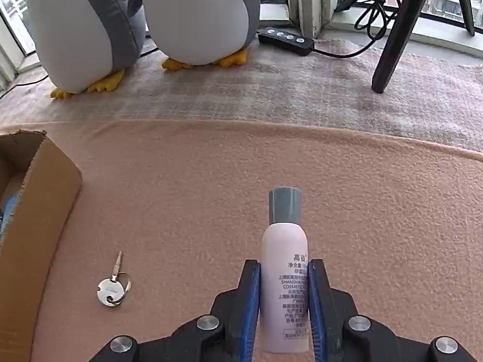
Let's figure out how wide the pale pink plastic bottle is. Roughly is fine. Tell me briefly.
The pale pink plastic bottle: about 0.02 metres.
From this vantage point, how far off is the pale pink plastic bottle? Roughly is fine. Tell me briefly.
That's 0.11 metres.
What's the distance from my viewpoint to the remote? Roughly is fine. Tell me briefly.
Its depth is about 0.30 metres.
